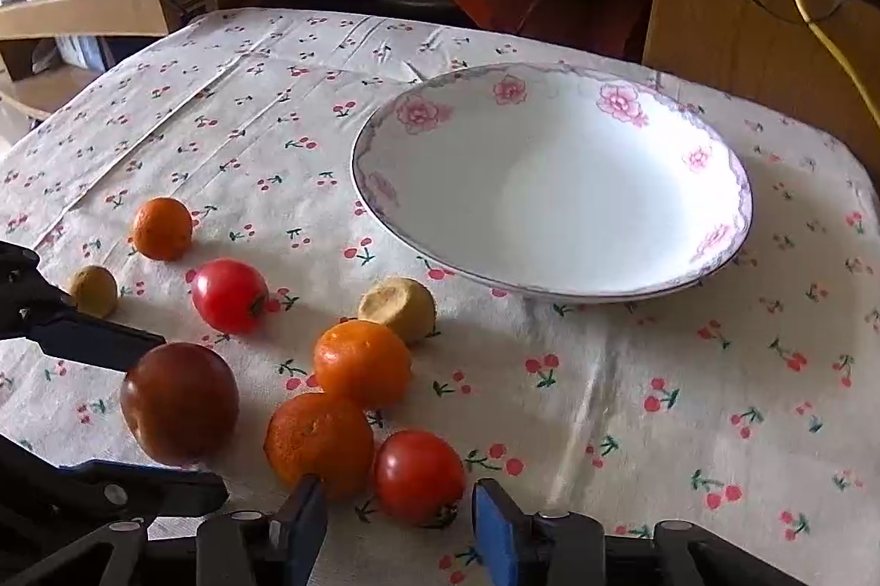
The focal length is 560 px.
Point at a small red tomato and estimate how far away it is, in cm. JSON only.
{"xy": [420, 476], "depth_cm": 15.9}
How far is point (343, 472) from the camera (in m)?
0.167
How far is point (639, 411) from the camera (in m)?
0.189
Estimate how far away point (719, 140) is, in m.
0.231
